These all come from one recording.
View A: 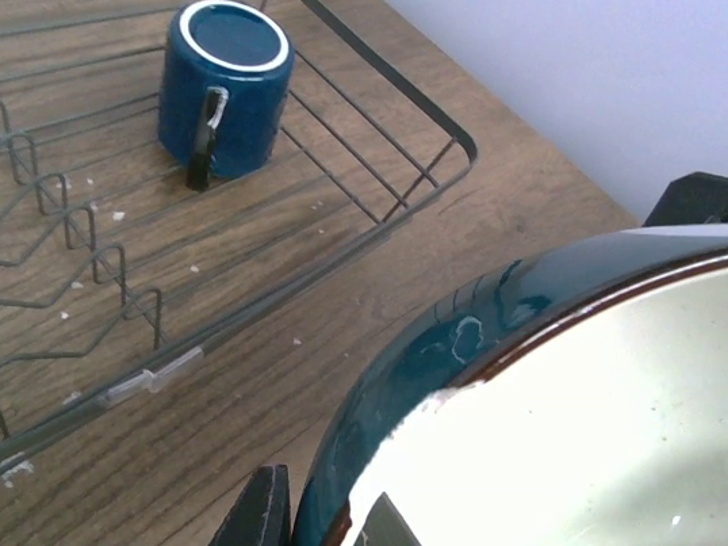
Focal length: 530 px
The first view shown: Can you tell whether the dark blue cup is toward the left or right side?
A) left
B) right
A) left
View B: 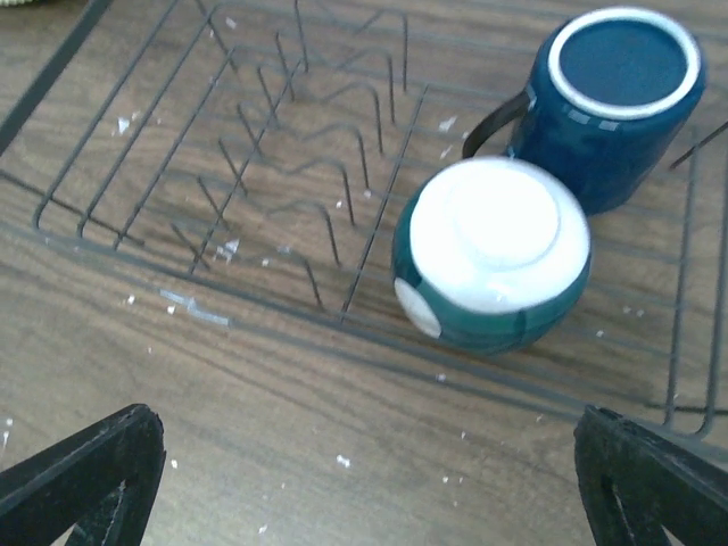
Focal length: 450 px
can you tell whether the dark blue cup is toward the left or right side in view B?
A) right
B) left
A) right
